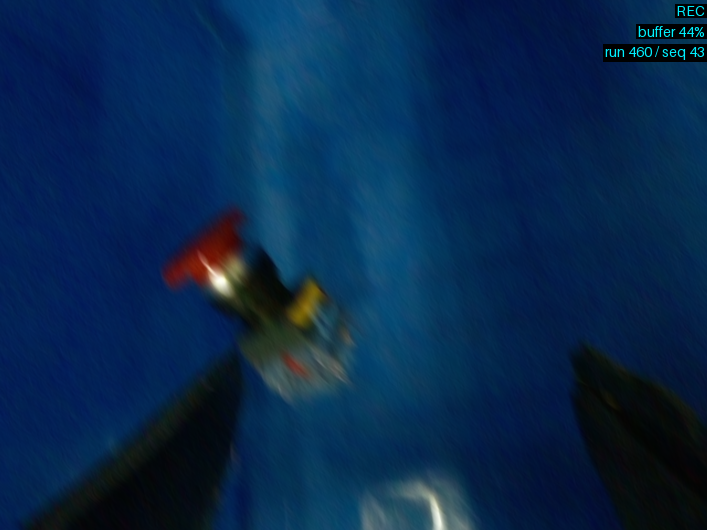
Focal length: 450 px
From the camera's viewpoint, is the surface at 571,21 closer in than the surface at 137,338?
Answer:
nope
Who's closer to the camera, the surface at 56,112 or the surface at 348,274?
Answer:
In the depth comparison of the surface at 56,112 and the surface at 348,274, the closer one is the surface at 56,112.
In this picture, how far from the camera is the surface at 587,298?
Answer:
The surface at 587,298 appears at a camera distance of 20.1 cm.
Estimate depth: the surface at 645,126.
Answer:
The estimated depth of the surface at 645,126 from the camera is 21.7 cm.
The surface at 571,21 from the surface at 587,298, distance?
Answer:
As the crow flies, the surface at 571,21 to the surface at 587,298 is 15.6 cm.
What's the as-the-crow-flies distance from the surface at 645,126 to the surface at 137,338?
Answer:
The distance of the surface at 645,126 from the surface at 137,338 is about 25.0 cm.
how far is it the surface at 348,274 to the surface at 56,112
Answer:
The distance separating the surface at 348,274 and the surface at 56,112 is roughly 13.8 cm.
